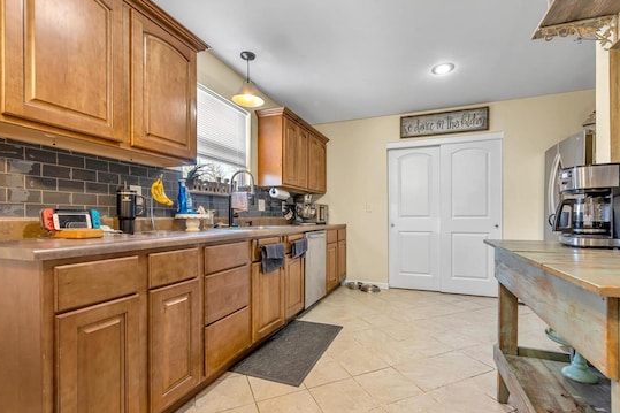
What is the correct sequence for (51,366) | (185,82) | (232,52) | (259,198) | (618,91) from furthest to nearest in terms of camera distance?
(259,198), (232,52), (185,82), (618,91), (51,366)

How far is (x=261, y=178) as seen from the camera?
11.2ft

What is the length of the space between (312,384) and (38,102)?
195cm

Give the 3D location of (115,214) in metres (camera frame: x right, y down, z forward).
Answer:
(-1.19, 0.05, 1.85)

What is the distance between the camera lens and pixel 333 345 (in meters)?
2.31

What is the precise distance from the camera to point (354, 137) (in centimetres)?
447

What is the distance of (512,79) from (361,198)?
7.31ft

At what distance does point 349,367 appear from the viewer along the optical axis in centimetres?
198

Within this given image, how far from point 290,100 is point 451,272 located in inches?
120

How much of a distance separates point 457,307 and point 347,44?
2944 millimetres

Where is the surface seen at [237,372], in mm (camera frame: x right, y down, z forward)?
(-473, 1090, 1924)

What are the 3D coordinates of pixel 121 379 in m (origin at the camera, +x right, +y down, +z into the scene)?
(-0.76, 0.70, 1.20)

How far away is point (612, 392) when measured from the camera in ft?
2.02

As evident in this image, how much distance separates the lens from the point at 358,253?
173 inches

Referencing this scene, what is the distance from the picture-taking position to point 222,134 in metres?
2.92

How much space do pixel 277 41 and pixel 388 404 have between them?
8.86 feet

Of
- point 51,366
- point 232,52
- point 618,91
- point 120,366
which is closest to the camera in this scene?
point 51,366

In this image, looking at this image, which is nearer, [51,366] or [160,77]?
[51,366]

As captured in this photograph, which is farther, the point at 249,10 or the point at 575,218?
the point at 249,10

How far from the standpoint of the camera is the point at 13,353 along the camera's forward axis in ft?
3.40

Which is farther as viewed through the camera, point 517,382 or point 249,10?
point 249,10

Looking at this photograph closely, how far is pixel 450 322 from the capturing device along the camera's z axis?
2815 mm

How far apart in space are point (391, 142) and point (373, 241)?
1.44m
